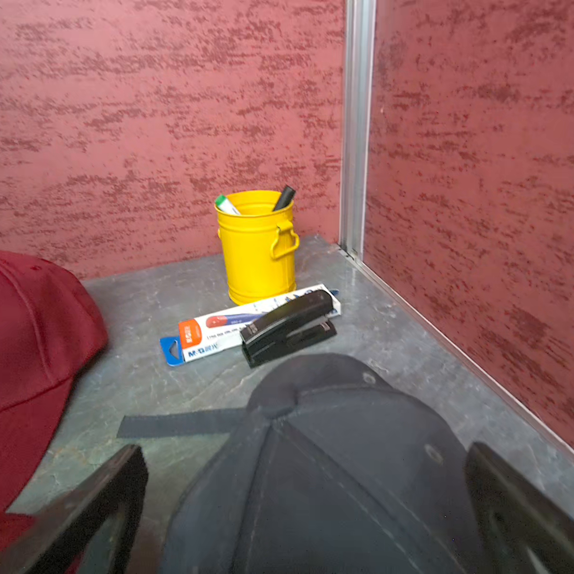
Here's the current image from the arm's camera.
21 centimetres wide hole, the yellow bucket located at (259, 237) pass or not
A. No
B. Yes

B

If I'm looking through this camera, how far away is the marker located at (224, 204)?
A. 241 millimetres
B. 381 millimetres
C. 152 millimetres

B

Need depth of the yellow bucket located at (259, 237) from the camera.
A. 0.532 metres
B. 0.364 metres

B

